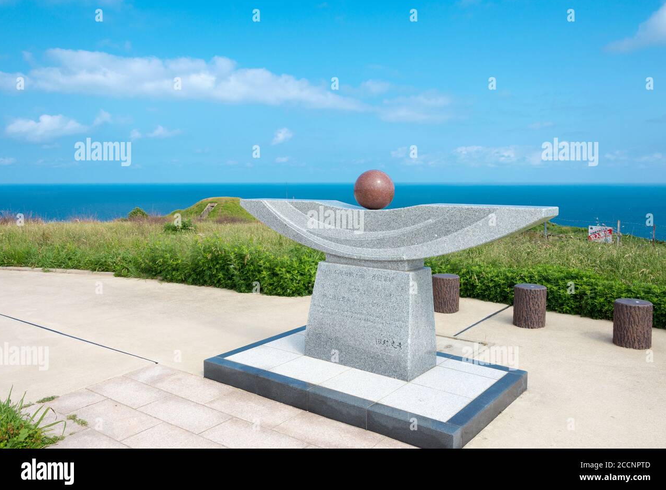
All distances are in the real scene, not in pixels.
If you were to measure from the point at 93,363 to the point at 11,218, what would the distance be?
1409 cm

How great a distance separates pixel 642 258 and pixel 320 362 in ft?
23.1

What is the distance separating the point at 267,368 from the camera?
5200 mm

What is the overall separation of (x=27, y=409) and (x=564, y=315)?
7292mm

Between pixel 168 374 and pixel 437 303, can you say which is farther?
pixel 437 303

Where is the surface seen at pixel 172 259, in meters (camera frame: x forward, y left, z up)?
(10.81, 3.41, -0.31)

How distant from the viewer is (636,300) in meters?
6.69

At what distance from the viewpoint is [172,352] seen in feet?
20.5

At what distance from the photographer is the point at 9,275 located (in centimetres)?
1128

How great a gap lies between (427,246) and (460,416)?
5.06 ft

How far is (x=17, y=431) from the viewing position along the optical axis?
3.83 metres

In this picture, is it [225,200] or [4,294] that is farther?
[225,200]

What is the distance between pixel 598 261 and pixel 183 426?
325 inches

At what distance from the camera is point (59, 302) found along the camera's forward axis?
29.0 feet

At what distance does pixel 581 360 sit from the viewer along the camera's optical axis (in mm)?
6006

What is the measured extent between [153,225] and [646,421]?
600 inches

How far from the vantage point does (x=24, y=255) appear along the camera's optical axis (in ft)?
40.6

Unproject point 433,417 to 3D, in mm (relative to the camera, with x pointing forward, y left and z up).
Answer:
(4122, -817, -1404)

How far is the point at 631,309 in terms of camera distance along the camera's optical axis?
635 centimetres

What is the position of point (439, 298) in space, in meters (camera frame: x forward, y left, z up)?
(8.19, -1.73, -0.87)
